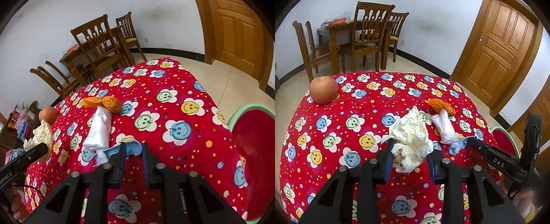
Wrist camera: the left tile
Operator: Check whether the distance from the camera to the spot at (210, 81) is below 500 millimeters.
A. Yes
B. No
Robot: B
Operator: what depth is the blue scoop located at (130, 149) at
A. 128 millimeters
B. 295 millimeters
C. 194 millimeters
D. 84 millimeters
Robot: A
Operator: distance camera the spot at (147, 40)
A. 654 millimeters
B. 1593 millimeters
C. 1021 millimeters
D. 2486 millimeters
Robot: B
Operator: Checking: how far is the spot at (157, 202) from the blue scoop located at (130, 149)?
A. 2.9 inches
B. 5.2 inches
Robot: A
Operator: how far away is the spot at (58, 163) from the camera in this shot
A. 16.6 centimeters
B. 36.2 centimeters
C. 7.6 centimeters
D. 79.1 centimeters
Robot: A
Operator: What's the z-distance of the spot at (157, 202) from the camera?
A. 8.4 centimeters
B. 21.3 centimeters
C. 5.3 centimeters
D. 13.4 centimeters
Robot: A
